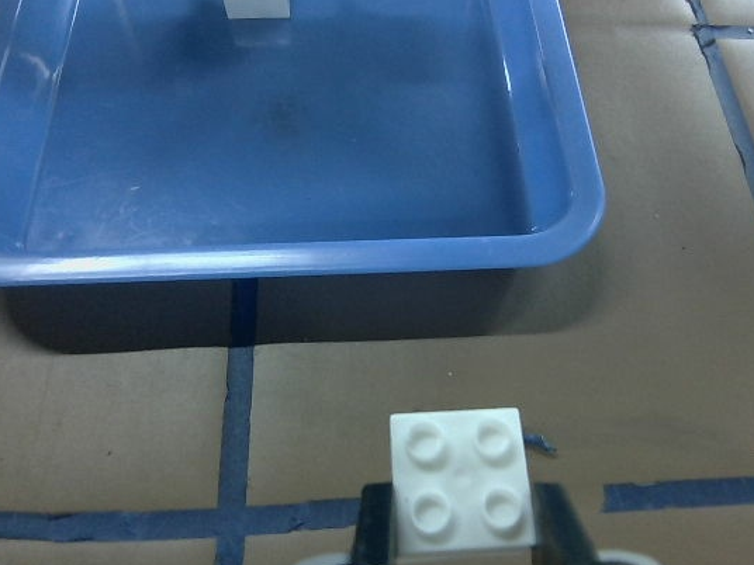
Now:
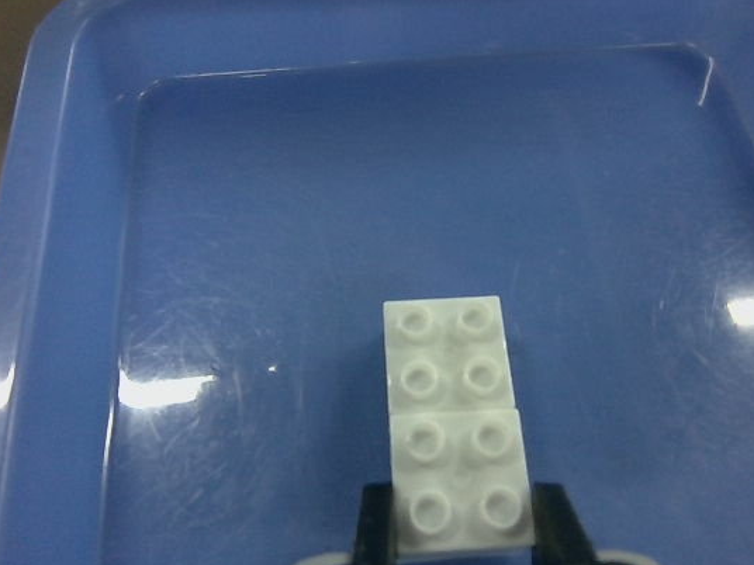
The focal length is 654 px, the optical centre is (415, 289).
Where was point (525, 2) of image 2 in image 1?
out of view
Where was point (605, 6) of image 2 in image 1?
out of view
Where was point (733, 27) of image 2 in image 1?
out of view
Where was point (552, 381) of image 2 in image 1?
[319, 5]
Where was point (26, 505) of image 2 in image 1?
[34, 2]
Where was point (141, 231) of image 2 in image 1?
out of view
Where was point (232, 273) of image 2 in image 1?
out of view
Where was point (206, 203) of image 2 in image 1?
out of view
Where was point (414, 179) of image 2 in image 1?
out of view
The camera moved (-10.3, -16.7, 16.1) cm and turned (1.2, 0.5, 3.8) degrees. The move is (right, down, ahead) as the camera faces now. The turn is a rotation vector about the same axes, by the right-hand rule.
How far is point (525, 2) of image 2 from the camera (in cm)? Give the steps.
In image 1: out of view, so can't triangulate
Estimated depth ≈ 23.9 cm
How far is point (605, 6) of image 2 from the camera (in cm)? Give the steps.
In image 1: out of view, so can't triangulate
Estimated depth ≈ 24.5 cm
